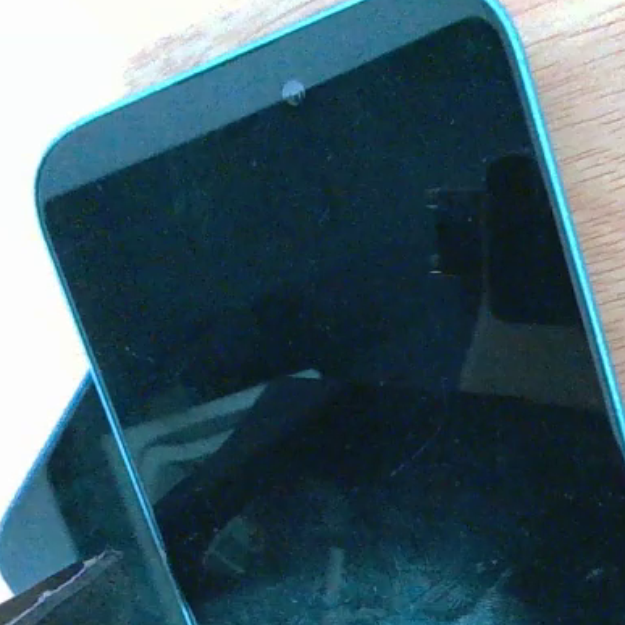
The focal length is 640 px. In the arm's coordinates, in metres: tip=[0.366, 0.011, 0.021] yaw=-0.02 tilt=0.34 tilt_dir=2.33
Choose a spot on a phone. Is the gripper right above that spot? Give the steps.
Phone: at (352, 451)
Going straight down, the gripper lands at: (408, 590)
Offset right in the image ≈ -0.005 m
Offset up in the image ≈ 0.024 m
Image right, in the arm's axes = (cos(yaw), sin(yaw)) = (cos(-0.02), sin(-0.02)) = (1.000, -0.020)
Image up, in the arm's axes = (-sin(yaw), cos(yaw)) = (0.020, 1.000)
Move = offset right × image right + offset up × image up = -0.005 × (1.000, -0.020) + 0.024 × (0.020, 1.000) = (-0.005, 0.024) m
New position = tip + move = (0.366, 0.011) + (-0.005, 0.024) = (0.361, 0.035) m
Distance to move = √((-0.005)² + 0.024²) = 0.025 m
Lined up (within 0.02 m)? 0.025 ≥ 0.02, so no
